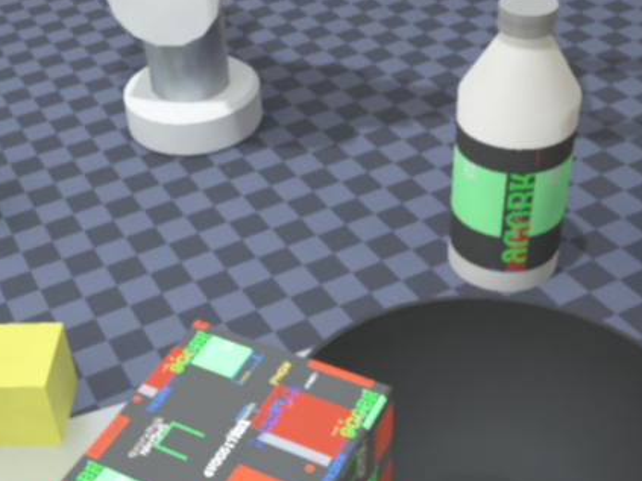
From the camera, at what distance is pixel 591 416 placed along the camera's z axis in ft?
1.586

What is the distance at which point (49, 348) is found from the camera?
502mm

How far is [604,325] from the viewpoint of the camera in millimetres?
473

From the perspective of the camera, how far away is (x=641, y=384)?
0.467 metres

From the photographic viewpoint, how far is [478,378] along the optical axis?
0.502 meters

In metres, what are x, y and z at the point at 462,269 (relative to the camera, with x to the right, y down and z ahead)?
(0.085, 0.017, 0.604)

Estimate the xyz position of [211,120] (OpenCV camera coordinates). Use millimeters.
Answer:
(-79, -87, 704)

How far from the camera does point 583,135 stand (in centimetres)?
72.6

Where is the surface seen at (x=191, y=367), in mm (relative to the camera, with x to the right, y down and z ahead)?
(-35, 35, 265)

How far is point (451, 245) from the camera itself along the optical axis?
60.9 cm

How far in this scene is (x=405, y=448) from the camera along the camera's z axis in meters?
0.491

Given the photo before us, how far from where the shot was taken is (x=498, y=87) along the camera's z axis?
524 millimetres
